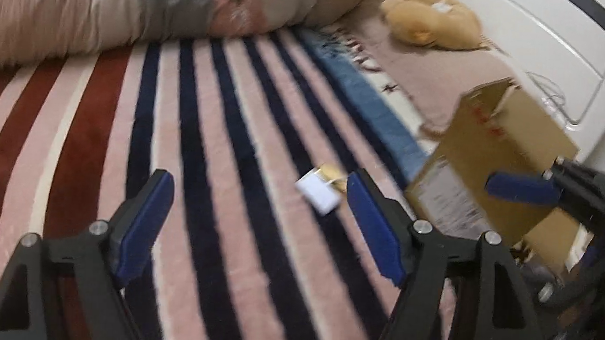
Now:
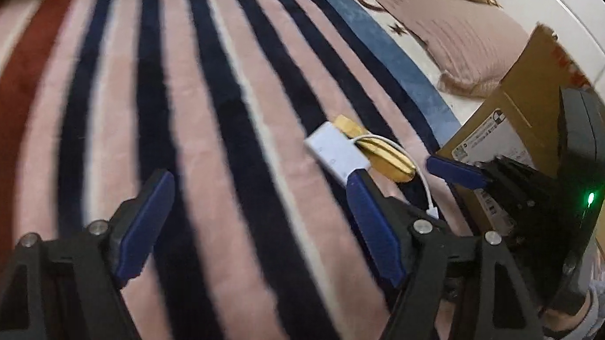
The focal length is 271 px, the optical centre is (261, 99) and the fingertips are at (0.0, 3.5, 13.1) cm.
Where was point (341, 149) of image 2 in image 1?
[321, 187]
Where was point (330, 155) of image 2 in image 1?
[313, 192]
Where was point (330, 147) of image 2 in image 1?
[314, 186]
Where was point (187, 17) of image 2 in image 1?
[216, 90]
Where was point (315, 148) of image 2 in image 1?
[303, 188]
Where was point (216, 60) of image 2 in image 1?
[238, 125]
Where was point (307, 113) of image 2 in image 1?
[301, 162]
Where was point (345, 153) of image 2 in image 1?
[325, 190]
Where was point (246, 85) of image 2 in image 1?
[258, 143]
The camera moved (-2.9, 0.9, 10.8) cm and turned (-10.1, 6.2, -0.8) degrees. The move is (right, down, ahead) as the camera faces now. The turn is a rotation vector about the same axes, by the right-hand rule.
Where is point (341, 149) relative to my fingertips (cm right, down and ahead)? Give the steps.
Same point in image 1: (321, 187)
Lens distortion: small
Corrected for the turn = (321, 187) rotated by (10.1, -6.2, 0.8) degrees = (288, 136)
Disparity in x = 288 - 341 = -53 px
Pixels from centre = 288 - 261 = 27 px
Depth = (focal length * move right - pixels from centre * move ahead) / disparity = (271 * (-2.9) - 27 * 10.8) / (-53) = (-785.9 - 291.6) / (-53) = -1077.5 / (-53) = 20.3 cm
Right of the camera: about 6.3 cm
Down from the camera: about 3.9 cm
Offset = (right, down, depth) - fingertips = (6.3, 3.9, 20.3) - (0.0, 3.5, 13.1) = (6.3, 0.4, 7.2) cm
Between the fingers? no
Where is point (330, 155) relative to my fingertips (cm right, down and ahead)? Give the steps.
Same point in image 1: (313, 192)
Lens distortion: small
Corrected for the turn = (313, 192) rotated by (10.1, -6.2, 0.8) degrees = (281, 141)
Disparity in x = 281 - 330 = -49 px
Pixels from centre = 281 - 261 = 20 px
Depth = (focal length * move right - pixels from centre * move ahead) / disparity = (271 * (-2.9) - 20 * 10.8) / (-49) = (-785.9 - 216) / (-49) = -1001.9 / (-49) = 20.4 cm
Right of the camera: about 5.4 cm
Down from the camera: about 4.4 cm
Offset = (right, down, depth) - fingertips = (5.4, 4.4, 20.4) - (0.0, 3.5, 13.1) = (5.4, 0.9, 7.3) cm
Between the fingers? no
